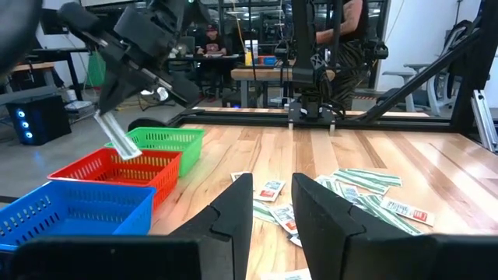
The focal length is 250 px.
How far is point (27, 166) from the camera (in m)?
2.372
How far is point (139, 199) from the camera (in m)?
0.314
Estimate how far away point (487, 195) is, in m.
0.374
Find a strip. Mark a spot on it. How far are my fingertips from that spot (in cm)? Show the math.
Where the fingertips would meet: at (273, 186), depth ≈ 11.0 cm
Strip: at (117, 139), depth ≈ 33.2 cm
Ahead = object depth − fingertip depth = 33.2 − 11.0 = 22.2 cm
Right of the fingertips ≈ -18.6 cm
Down from the fingertips ≈ -2.3 cm
Total distance = √(ahead² + right² + down²) = √(22.2² + (-18.6)² + (-2.3)²) = 29.1 cm
